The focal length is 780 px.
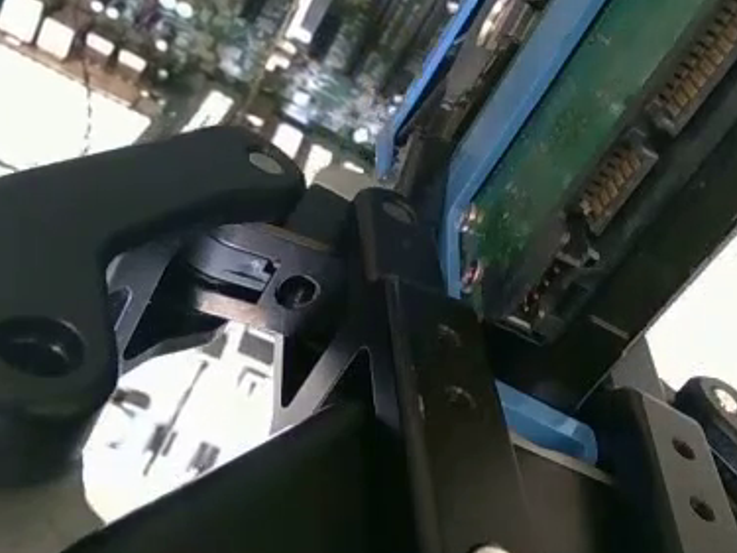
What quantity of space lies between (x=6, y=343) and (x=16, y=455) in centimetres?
1.0

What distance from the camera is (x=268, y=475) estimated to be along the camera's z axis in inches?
3.01

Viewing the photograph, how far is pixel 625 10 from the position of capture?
4.00 inches

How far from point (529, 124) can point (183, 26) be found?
1.175 feet

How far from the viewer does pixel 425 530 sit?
0.225 feet

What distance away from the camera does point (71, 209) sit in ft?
0.289

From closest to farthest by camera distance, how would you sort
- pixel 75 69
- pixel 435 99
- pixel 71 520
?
pixel 71 520 < pixel 435 99 < pixel 75 69

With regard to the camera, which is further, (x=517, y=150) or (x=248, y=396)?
(x=248, y=396)

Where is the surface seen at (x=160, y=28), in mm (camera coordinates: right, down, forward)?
(-113, -136, 432)

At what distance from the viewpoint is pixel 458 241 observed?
0.402ft

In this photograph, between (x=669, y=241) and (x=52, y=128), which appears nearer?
(x=669, y=241)

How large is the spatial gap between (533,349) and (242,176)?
0.046 m

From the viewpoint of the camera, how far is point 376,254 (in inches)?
4.17

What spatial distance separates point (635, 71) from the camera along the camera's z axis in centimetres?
9.4

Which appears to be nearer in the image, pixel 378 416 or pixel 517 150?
pixel 378 416

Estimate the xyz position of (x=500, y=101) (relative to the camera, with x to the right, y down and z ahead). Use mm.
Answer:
(22, -29, 127)

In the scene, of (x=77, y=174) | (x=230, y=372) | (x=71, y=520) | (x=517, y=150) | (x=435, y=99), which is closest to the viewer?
(x=71, y=520)

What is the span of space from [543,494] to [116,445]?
23.66 inches

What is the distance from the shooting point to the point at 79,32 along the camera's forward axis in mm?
421

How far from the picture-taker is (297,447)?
8.1 centimetres

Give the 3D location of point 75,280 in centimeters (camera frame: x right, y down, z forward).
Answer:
(-2.9, 0.0, 8.0)

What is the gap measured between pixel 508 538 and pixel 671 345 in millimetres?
526
